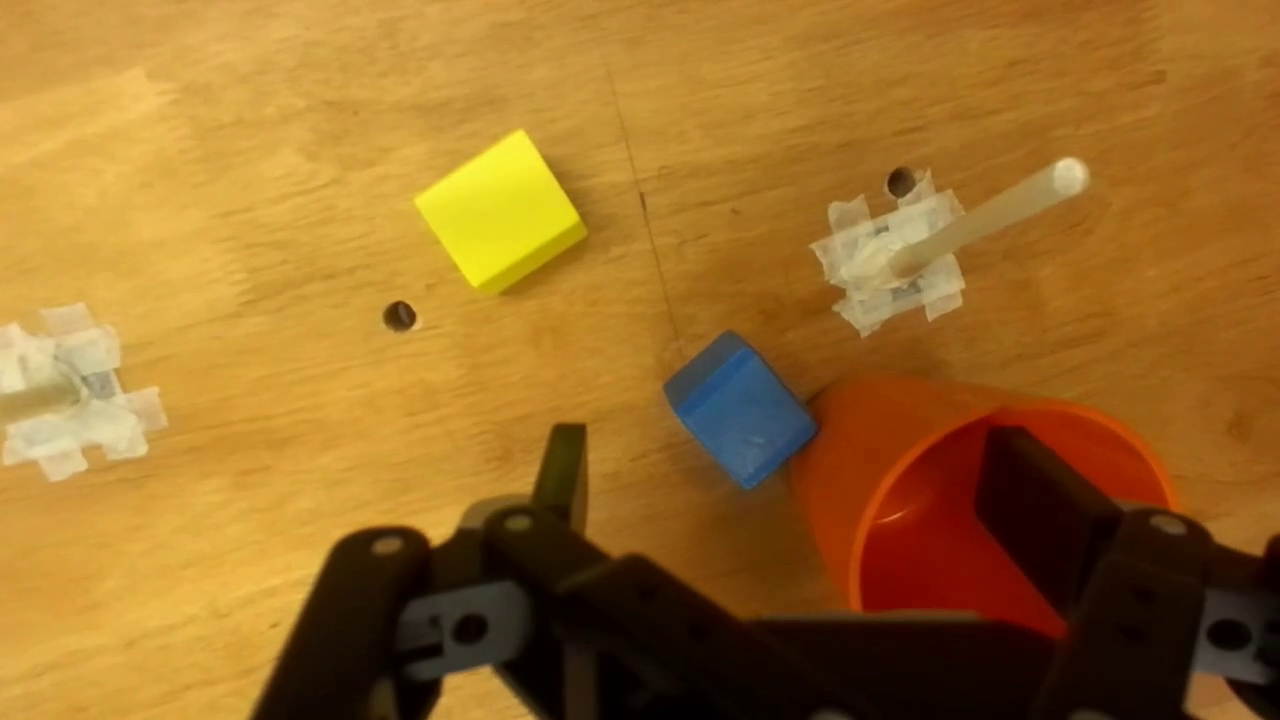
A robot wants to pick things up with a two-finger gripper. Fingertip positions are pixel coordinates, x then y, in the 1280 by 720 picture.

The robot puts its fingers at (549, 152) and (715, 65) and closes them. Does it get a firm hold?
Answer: No

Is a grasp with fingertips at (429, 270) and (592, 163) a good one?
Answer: Yes

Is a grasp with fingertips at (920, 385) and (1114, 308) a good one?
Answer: No

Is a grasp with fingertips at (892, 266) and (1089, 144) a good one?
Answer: Yes

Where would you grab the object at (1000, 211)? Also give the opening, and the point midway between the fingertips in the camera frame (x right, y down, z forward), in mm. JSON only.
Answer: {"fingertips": [[928, 207], [1036, 221]], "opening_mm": 26, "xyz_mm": [76, -33, 164]}

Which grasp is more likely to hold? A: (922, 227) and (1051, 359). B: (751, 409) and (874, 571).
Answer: B

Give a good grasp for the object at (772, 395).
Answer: [[803, 382], [903, 495]]

